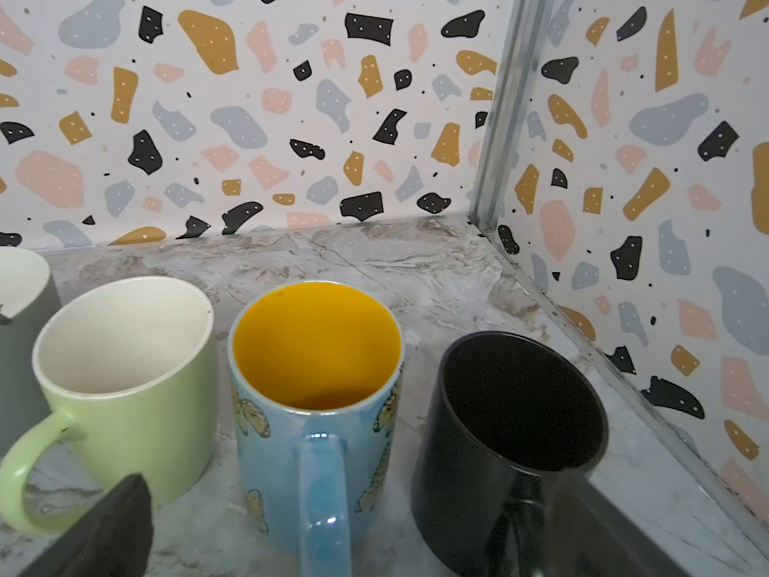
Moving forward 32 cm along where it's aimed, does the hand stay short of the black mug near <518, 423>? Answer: no
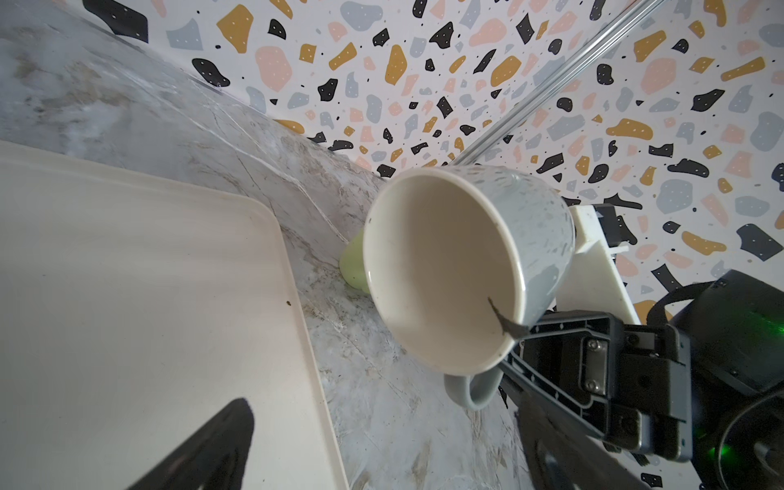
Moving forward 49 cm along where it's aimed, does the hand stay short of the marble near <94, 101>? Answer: no
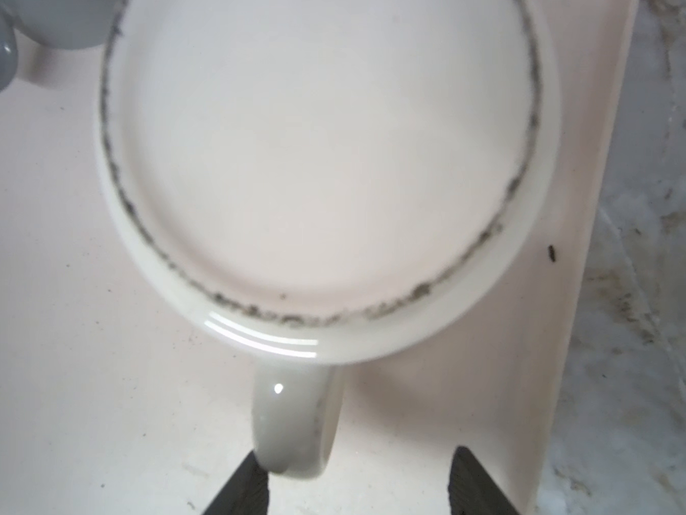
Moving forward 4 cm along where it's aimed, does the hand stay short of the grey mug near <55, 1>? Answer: yes
